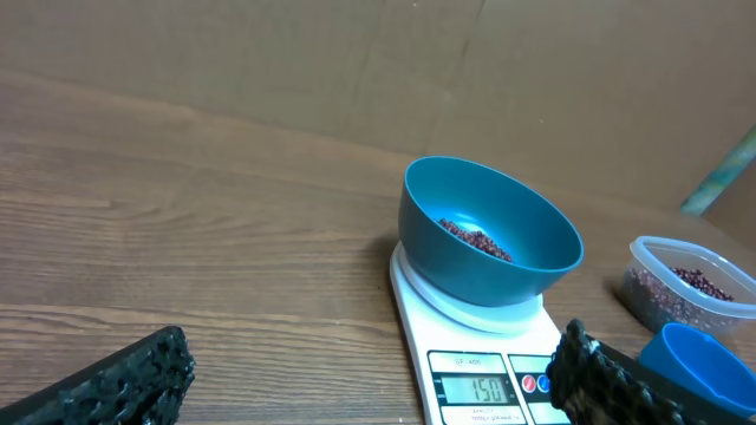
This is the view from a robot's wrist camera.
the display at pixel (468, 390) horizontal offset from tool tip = 65mm to the right
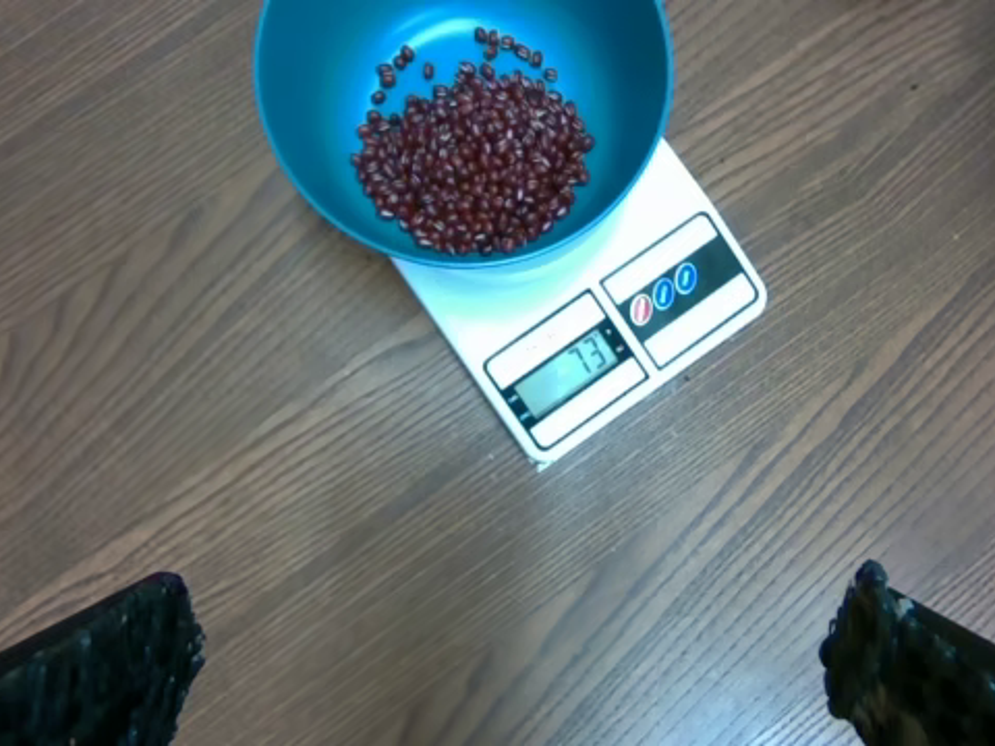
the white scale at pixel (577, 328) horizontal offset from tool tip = 25mm to the right
